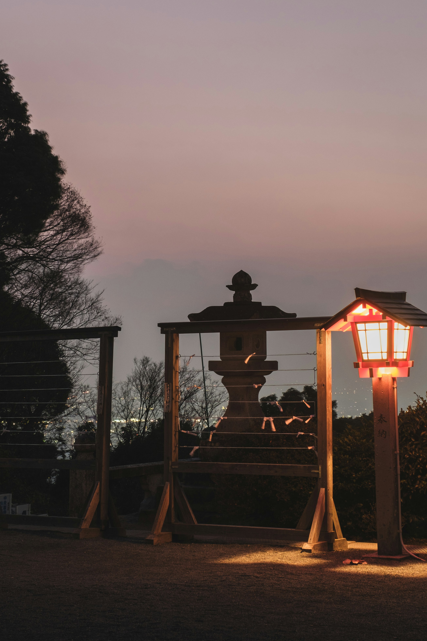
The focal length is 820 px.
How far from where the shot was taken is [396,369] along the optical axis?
8.05 meters

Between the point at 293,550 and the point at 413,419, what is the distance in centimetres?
241

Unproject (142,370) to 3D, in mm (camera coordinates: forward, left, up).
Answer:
(27609, 2362, -1648)

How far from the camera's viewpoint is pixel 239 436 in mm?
12160

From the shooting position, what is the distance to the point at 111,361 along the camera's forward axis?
31.6ft

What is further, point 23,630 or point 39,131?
point 39,131

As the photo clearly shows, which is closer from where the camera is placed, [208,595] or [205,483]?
[208,595]

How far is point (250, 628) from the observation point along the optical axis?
504 cm

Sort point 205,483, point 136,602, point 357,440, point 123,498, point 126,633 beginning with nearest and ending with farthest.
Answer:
point 126,633 < point 136,602 < point 357,440 < point 205,483 < point 123,498

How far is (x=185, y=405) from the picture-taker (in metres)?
26.0

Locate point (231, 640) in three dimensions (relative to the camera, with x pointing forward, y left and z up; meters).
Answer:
(4.73, -0.10, -1.80)

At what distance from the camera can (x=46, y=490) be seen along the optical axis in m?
23.4

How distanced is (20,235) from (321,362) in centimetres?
1531

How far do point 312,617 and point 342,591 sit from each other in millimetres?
1010

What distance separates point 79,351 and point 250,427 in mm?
10092

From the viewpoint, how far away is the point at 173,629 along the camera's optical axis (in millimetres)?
4981

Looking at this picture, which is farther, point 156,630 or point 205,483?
point 205,483

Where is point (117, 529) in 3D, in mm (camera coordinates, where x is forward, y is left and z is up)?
(9607, 1104, -2389)

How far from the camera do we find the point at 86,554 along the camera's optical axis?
326 inches

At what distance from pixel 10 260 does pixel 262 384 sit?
12.0m

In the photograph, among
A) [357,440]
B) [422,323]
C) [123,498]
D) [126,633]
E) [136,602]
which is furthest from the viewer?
[123,498]

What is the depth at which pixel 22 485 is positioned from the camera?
20123 mm

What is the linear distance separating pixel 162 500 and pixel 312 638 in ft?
15.2
